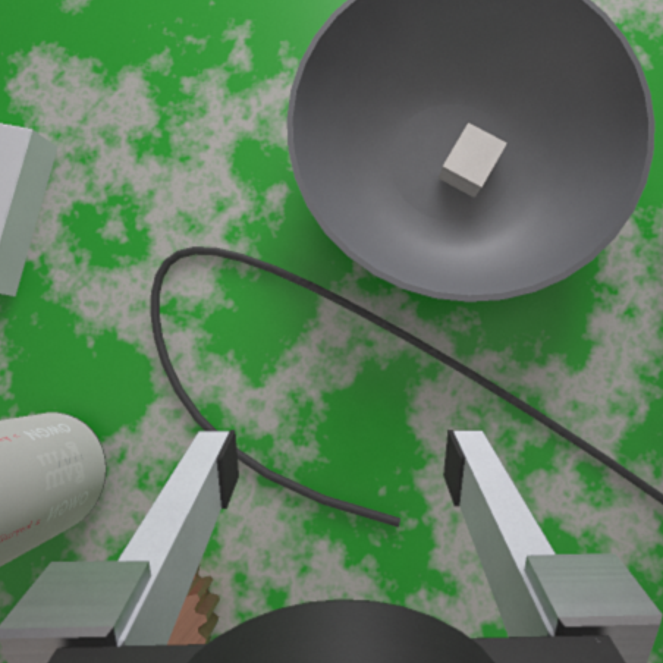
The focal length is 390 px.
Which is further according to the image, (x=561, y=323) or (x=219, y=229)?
(x=219, y=229)

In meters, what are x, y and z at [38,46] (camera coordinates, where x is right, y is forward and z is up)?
(-0.187, 0.265, 0.185)

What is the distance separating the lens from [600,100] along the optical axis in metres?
0.200

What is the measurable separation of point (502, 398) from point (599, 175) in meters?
0.132

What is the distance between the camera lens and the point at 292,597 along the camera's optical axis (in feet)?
0.730

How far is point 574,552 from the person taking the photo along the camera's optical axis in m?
0.209

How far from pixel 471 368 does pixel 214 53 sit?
0.833ft

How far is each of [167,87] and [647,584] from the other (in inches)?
15.88

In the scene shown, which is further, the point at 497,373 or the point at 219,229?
the point at 219,229

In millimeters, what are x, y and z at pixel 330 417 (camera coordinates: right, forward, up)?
(1, 228, -49)

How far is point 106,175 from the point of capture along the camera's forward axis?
9.97 inches

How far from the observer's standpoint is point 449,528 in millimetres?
216

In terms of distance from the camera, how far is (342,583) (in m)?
0.220

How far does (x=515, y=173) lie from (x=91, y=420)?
28.8 cm

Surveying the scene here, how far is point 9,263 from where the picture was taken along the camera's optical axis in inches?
9.59

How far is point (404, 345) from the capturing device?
8.92 inches
